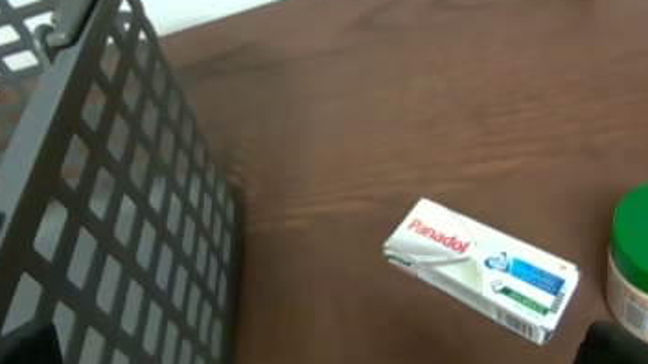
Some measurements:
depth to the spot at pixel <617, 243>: 325 mm
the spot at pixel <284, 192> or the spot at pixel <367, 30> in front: the spot at pixel <284, 192>
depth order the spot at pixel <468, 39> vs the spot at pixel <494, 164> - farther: the spot at pixel <468, 39>
